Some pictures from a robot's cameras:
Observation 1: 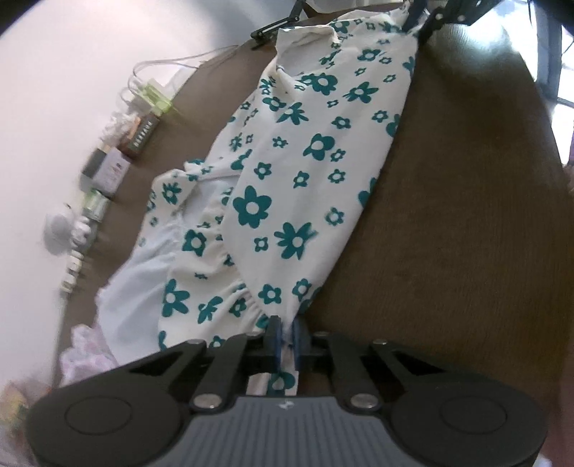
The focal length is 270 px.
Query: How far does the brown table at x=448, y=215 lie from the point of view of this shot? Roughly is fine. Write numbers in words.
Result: fifteen centimetres
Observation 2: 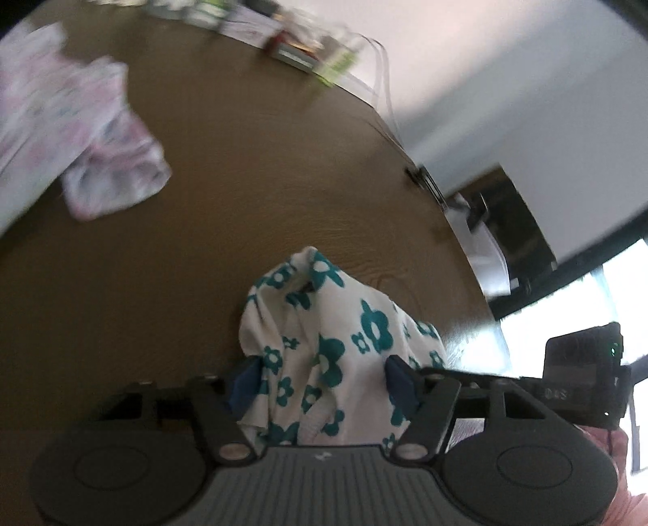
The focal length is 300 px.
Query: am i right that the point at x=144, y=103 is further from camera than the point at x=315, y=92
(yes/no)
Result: no
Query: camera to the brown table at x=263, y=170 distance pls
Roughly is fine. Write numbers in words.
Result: twenty-five centimetres
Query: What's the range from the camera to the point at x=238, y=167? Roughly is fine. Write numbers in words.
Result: twenty-three centimetres
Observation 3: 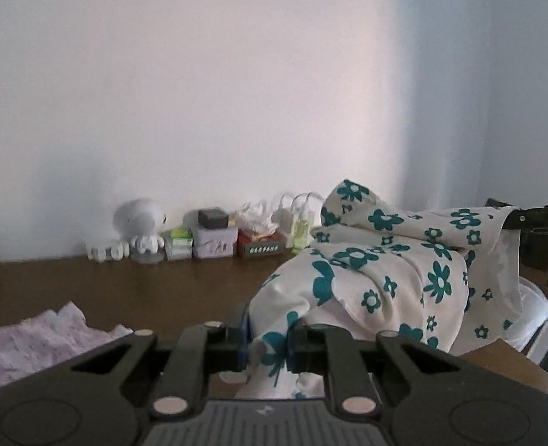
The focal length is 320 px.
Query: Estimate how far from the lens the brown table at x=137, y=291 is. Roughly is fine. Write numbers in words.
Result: fifty-two centimetres
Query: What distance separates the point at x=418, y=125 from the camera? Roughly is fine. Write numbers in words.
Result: ninety-three centimetres
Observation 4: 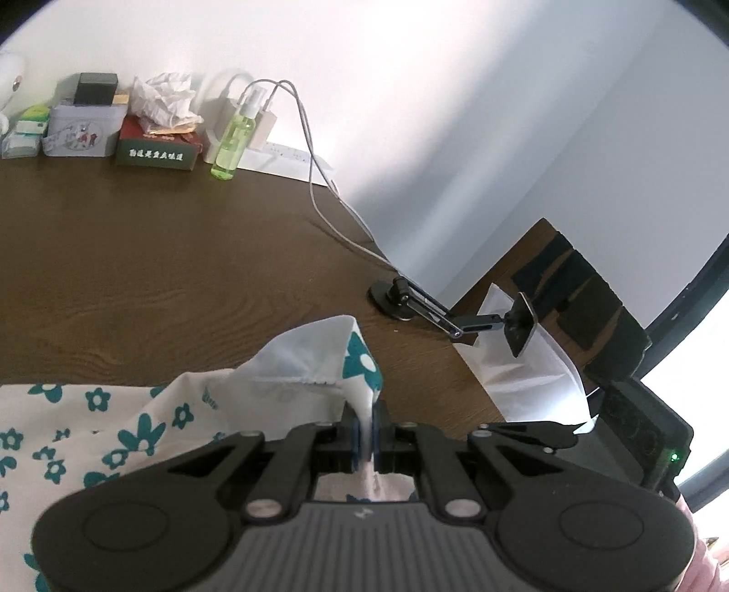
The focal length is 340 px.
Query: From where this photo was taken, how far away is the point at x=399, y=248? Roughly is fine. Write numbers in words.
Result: eighty centimetres
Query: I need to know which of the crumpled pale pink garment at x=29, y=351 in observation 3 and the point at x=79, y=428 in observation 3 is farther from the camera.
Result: the crumpled pale pink garment at x=29, y=351 in observation 3
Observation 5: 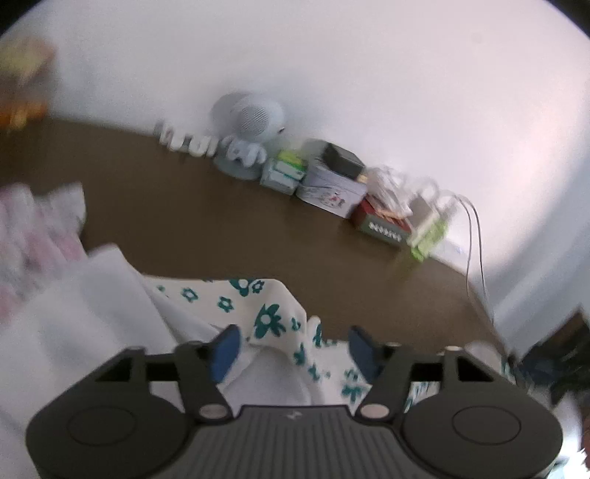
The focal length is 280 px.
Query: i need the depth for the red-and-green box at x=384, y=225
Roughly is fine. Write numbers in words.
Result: forty-four centimetres
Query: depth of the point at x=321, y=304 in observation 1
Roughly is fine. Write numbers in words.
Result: seventeen centimetres
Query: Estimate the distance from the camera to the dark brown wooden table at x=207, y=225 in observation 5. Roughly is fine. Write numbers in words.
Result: twenty-eight centimetres
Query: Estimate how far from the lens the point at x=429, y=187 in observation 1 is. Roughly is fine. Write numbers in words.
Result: sixteen centimetres
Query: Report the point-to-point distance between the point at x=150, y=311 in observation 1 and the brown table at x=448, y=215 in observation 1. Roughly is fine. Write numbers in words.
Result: twenty-five centimetres
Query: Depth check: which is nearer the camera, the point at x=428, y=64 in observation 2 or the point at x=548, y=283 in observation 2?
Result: the point at x=428, y=64 in observation 2
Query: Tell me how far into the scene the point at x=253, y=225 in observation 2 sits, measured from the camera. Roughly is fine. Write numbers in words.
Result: twenty-one centimetres
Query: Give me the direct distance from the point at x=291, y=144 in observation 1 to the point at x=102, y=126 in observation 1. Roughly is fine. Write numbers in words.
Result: fifty-seven centimetres
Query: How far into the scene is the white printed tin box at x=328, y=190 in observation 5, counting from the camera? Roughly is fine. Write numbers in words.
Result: forty-two centimetres
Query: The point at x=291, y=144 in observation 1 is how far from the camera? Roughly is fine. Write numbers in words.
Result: twenty-one centimetres
